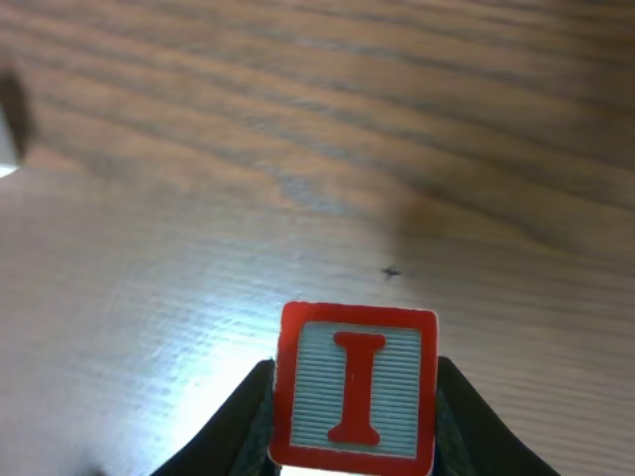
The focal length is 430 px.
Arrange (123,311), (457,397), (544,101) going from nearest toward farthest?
(457,397)
(544,101)
(123,311)

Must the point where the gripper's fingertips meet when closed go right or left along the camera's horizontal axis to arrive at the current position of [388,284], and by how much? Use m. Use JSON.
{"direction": "right", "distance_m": 0.021}

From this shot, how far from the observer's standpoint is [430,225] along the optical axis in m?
0.16

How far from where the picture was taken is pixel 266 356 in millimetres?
170

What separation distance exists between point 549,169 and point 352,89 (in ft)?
0.26

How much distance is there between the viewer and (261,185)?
0.17 m

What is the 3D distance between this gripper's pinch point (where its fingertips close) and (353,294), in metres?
0.07

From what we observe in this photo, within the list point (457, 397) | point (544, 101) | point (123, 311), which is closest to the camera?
point (457, 397)

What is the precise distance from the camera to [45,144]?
7.23 inches

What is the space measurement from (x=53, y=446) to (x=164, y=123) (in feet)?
0.47

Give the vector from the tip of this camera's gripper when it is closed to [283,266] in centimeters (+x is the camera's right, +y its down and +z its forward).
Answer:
(-1.9, -2.3, 7.3)

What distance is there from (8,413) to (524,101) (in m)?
0.24

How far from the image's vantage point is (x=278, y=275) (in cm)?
16.8

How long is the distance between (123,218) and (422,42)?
136mm

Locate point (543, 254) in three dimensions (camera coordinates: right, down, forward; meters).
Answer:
(0.082, 0.006, 0.151)

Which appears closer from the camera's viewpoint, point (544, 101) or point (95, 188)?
point (544, 101)

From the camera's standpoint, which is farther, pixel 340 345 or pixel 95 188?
pixel 95 188

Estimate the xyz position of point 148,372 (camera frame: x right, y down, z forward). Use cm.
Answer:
(-6.8, 5.5, 17.9)

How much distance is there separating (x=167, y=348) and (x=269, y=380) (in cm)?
10.7

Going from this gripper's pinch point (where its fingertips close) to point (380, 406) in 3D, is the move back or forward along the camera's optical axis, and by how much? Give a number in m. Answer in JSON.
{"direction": "back", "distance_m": 0.019}

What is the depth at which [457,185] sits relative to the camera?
155 mm

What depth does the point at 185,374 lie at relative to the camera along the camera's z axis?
176 mm

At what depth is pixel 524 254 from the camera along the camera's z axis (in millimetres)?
152

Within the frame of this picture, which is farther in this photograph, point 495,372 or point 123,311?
point 123,311

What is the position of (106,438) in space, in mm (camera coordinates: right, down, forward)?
(-87, 83, 183)

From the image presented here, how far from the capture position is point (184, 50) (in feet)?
0.56

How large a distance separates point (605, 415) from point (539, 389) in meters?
0.03
